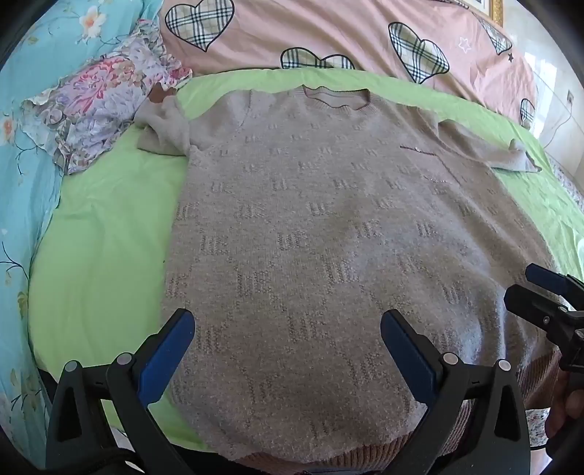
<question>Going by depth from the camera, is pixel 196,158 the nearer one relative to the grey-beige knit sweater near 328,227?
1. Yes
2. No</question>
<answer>2</answer>
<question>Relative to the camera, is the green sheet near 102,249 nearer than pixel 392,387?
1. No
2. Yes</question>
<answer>1</answer>
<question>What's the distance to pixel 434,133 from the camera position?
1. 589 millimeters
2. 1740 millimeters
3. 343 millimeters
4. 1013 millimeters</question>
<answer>3</answer>
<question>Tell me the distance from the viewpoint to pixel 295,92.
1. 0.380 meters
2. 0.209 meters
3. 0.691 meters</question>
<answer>1</answer>
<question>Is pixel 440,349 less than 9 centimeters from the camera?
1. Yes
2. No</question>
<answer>2</answer>
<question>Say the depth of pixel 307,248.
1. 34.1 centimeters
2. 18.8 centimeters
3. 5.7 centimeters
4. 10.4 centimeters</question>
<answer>2</answer>
